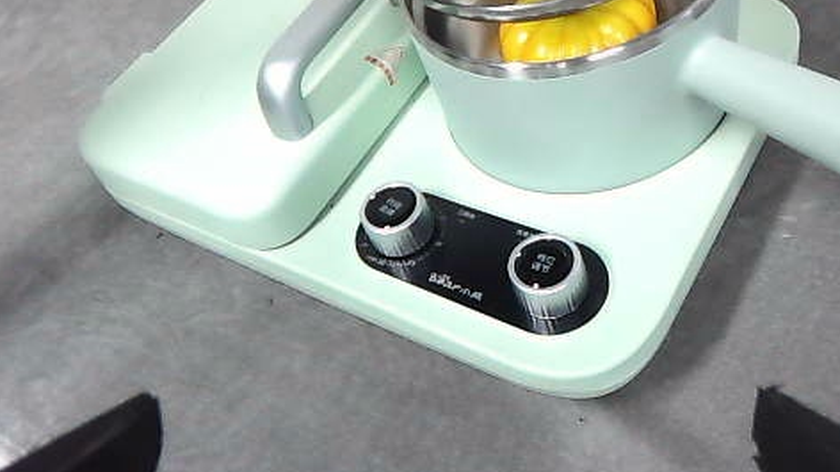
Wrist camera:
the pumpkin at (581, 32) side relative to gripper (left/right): Right
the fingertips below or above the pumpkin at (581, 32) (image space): Below
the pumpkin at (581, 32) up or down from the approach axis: Up
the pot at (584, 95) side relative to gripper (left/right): Right
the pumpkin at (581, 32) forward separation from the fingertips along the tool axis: 25.0 cm
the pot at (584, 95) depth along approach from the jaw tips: 23.0 cm
